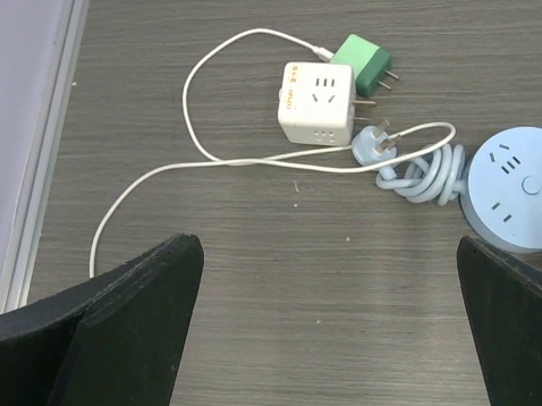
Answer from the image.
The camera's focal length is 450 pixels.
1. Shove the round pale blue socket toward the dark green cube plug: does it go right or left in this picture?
left
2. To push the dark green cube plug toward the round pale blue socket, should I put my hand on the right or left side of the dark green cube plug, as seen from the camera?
left
